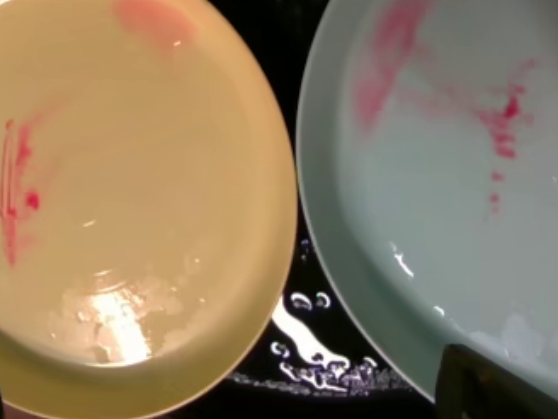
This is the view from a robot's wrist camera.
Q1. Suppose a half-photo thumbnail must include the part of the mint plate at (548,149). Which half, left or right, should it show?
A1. Right

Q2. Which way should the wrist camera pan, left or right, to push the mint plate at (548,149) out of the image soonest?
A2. Left

